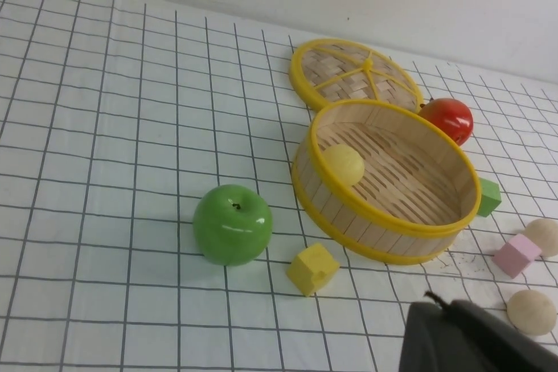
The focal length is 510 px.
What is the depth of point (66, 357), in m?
0.42
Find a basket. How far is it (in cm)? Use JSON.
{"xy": [386, 225], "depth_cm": 54.6}
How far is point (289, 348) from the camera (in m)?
0.48
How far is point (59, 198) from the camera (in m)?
0.53
